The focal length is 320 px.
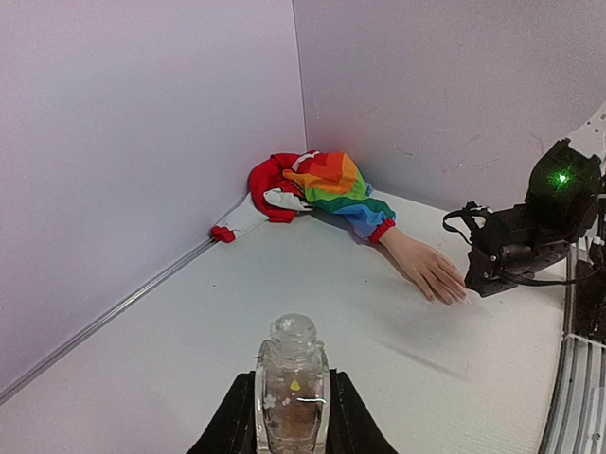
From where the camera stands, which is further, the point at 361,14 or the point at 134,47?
the point at 361,14

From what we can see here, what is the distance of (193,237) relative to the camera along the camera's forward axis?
701 mm

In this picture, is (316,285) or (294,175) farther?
(294,175)

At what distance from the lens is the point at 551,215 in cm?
26.1

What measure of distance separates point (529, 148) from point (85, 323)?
0.97m

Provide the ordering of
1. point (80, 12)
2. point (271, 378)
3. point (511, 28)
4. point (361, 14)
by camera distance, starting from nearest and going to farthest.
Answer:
1. point (271, 378)
2. point (80, 12)
3. point (511, 28)
4. point (361, 14)

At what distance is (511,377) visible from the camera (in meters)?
0.35

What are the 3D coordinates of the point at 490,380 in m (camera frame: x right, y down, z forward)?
(0.277, 0.227, 0.361)

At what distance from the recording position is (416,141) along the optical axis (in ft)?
2.35

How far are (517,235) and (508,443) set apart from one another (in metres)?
0.27

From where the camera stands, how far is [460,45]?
536mm

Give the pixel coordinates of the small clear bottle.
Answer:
[294,383]

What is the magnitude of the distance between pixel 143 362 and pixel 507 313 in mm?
611

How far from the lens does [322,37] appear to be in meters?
0.72

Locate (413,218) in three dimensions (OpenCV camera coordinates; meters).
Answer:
(0.269, -0.005, 0.700)

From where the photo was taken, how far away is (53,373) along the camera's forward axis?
0.42 meters

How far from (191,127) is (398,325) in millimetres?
534

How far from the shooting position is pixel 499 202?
645 millimetres
